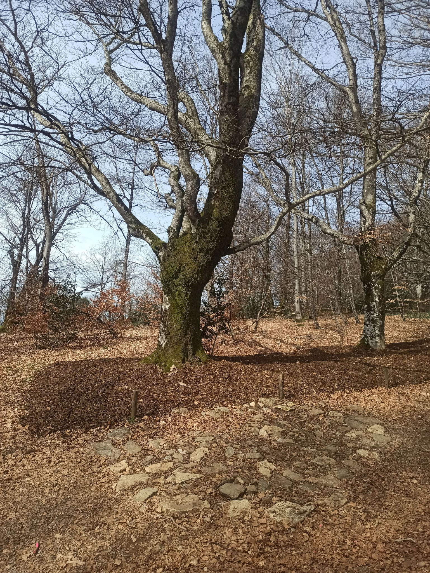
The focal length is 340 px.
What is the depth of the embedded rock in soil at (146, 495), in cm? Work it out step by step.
Opposite edges: (134, 502), (154, 487)
Real size ≈ 21.7 cm
Size in the image = √((154 − 134)² + (502 − 487)²) = 25 px
Distance from the camera = focal length × real size / size in the image = 340 × 21.7 / 25 = 295.1 cm
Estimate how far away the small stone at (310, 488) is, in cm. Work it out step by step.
Opposite edges: (299, 485), (320, 491)
Real size ≈ 18.4 cm
Size in the image = √((320 − 299)² + (491 − 485)²) = 22 px
Distance from the camera = focal length × real size / size in the image = 340 × 18.4 / 22 = 284.4 cm
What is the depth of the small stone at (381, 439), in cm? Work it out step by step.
Opposite edges: (372, 437), (390, 440)
Real size ≈ 21.6 cm
Size in the image = √((390 − 372)² + (440 − 437)²) = 18 px
Distance from the camera = focal length × real size / size in the image = 340 × 21.6 / 18 = 408.0 cm
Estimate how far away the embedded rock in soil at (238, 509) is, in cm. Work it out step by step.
Opposite edges: (229, 507), (252, 507)
Real size ≈ 18.0 cm
Size in the image = 252 − 229 = 23 px
Distance from the camera = focal length × real size / size in the image = 340 × 18.0 / 23 = 266.1 cm
